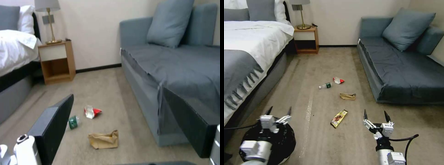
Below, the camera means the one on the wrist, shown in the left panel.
Q1. What is the true length of the crumpled brown paper bag at x=104, y=139, not its size in pixels?
A: 0.109 m B: 0.177 m
A1. B

Q2. Give me the range from the camera to the crumpled brown paper bag at x=104, y=139.
A: 0.661 m B: 1.375 m
A2. A

Q3. How far do you reckon the red-and-white packet at x=91, y=111 is from the crumpled brown paper bag at x=104, y=139?
A: 0.150 m B: 0.288 m
A3. B

